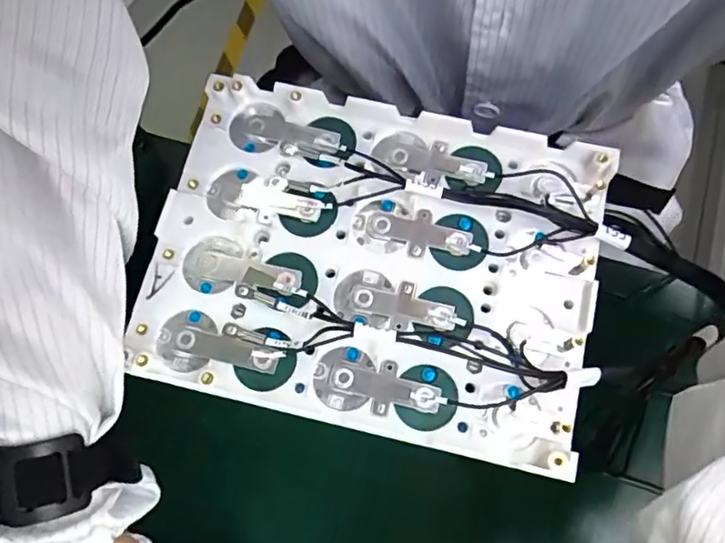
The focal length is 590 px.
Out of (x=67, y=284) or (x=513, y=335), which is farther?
(x=513, y=335)

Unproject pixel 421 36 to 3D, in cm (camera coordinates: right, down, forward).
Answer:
(4.0, -15.9, 39.8)

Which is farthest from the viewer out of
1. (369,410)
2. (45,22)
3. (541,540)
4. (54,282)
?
(541,540)

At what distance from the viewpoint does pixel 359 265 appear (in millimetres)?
321

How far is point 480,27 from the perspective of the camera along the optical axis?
0.347m

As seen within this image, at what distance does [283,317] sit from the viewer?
0.312 m

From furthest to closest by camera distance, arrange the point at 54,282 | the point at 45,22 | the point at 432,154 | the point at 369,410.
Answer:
the point at 432,154
the point at 369,410
the point at 54,282
the point at 45,22

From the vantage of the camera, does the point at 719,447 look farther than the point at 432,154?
No

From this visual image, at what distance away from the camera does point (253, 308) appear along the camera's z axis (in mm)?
316

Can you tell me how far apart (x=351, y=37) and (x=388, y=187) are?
0.416 feet

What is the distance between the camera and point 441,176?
0.331 m

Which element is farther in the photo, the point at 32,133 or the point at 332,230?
the point at 332,230

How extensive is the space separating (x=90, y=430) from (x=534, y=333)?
0.733 feet

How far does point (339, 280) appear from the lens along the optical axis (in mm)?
320

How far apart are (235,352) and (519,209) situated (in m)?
0.170

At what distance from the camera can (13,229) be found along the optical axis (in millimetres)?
257

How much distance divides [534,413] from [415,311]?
7.9 centimetres

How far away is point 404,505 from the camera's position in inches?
17.08

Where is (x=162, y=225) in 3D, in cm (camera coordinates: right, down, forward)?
(-10.9, -2.5, 32.7)

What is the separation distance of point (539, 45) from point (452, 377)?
20.5cm

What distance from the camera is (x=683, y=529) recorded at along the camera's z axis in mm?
223

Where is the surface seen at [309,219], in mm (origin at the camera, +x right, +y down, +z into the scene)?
(-29, -29, 327)

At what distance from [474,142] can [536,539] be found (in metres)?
0.275
